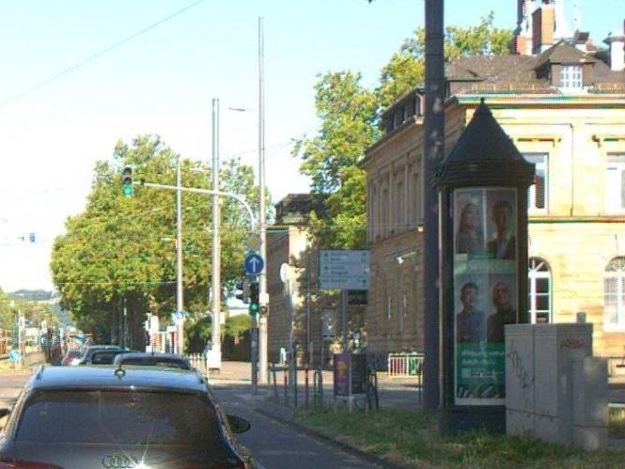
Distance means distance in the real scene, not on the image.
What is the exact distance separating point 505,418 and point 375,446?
11.2 feet

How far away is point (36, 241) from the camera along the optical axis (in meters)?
58.1

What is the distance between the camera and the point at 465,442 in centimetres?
2116

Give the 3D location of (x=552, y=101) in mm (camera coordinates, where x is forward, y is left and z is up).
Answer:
(60579, -9097, 4776)

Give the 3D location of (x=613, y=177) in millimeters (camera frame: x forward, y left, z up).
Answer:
(61135, -11520, 2049)

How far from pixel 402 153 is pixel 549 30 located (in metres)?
8.10

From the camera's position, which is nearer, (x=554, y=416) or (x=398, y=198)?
(x=554, y=416)

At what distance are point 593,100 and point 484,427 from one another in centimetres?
3820

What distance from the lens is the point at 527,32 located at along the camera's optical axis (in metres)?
70.5

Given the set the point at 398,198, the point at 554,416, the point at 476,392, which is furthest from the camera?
the point at 398,198

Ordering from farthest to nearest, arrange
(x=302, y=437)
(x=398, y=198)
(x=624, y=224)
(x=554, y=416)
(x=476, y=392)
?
(x=398, y=198), (x=624, y=224), (x=302, y=437), (x=476, y=392), (x=554, y=416)

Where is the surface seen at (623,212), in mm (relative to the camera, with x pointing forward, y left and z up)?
(60812, -11867, 720)

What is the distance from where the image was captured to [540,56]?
64.2m

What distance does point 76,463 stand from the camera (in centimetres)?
852

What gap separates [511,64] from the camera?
65.1 m

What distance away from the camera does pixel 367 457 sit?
2248 cm

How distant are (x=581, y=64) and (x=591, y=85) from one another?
0.87 meters

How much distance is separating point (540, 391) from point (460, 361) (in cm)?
369

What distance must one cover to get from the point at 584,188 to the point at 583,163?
951 millimetres

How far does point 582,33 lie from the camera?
63493 millimetres

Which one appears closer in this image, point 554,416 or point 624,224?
point 554,416

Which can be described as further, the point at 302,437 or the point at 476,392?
the point at 302,437

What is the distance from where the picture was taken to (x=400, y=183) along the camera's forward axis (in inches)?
2740
